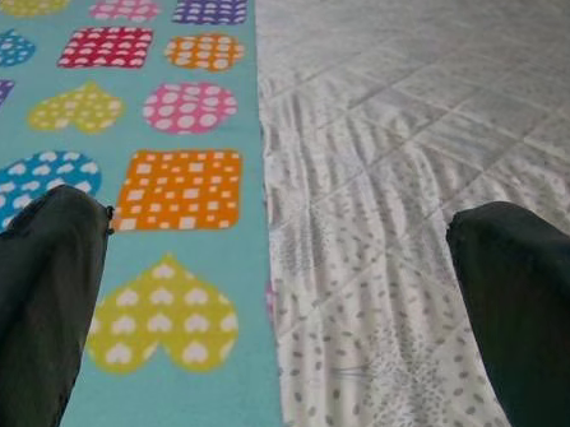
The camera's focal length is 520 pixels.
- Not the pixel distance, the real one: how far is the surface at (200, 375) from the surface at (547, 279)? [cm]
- Roughly 37.3 centimeters.
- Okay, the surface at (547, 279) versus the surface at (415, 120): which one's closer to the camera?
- The surface at (547, 279).
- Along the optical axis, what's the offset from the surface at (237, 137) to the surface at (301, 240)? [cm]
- Roughly -12.2 centimeters.
